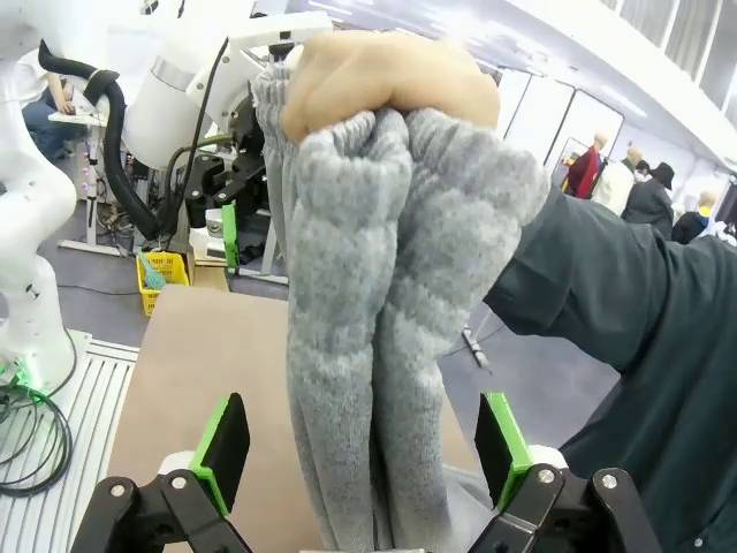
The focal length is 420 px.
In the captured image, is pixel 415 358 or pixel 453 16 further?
pixel 453 16

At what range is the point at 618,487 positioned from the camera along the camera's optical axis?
3.17 inches

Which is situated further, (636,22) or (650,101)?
(650,101)

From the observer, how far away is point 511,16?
147.22 inches

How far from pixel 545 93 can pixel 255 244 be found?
4496 millimetres

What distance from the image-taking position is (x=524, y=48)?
15.824ft

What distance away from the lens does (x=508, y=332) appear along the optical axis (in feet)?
9.405

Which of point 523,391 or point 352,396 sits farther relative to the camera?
point 523,391

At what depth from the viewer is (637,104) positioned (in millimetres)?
4291

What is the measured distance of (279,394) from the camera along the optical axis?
67.8cm

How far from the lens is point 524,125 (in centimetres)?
520.3

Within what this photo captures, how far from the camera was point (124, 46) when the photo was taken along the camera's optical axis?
2250 mm

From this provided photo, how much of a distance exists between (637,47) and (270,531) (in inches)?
194.71

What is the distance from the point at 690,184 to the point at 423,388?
240.96 inches

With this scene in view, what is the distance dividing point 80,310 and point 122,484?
2.225 meters

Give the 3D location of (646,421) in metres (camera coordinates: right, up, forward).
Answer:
(0.331, -0.159, 0.403)

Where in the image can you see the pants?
(380, 289)

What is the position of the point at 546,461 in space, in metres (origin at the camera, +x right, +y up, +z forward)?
(0.048, -0.046, 0.098)
